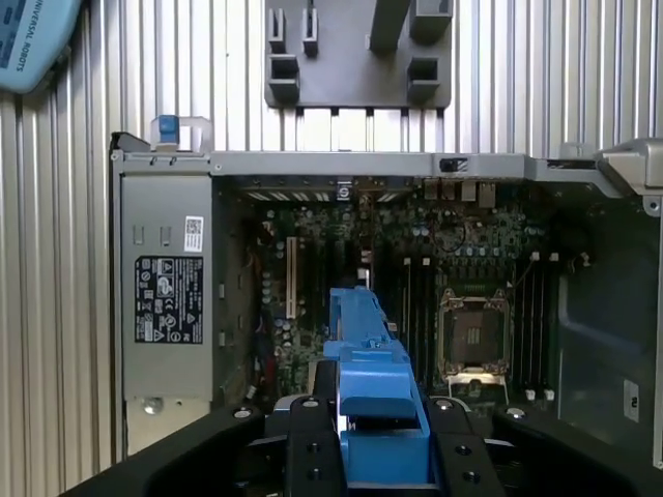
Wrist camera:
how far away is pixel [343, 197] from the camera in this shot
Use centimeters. Approx. 39.9 centimeters
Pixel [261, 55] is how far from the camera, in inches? Approx. 18.3 inches
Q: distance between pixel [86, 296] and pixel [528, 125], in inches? Approx. 21.5 inches
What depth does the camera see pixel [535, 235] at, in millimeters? Approx. 443 millimeters
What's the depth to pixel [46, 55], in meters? Approx. 0.428 meters
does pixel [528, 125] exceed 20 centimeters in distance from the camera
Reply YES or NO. YES
